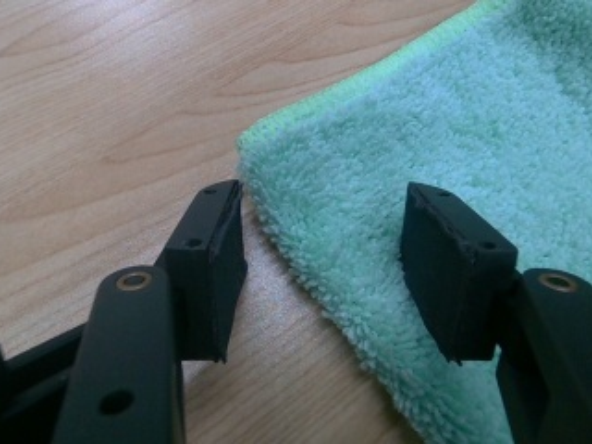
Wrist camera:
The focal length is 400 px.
does the towel located at (498, 139) sit closer to the lens than the spot at pixel (204, 341) does
Options: No | Yes
No
Give me the depth of the spot at pixel (433, 361).
Options: 3.5 inches | 10.0 inches | 2.1 inches | 5.9 inches
3.5 inches
Estimate depth: the spot at pixel (472, 123).
Options: 6.6 inches | 2.1 inches | 3.0 inches | 4.5 inches
4.5 inches
Give me the range from the camera to the spot at pixel (58, 47).
Options: 19.2 inches | 5.2 inches | 36.9 inches | 10.0 inches
5.2 inches
What's the z-distance of the spot at pixel (419, 241) from the camera?
Options: 3.5 inches | 1.6 inches
3.5 inches
please estimate depth for the spot at pixel (332, 361)
Options: 4.0 inches | 7.0 inches
4.0 inches
Find the depth of the spot at pixel (13, 272).
Options: 4.1 inches | 6.5 inches
4.1 inches
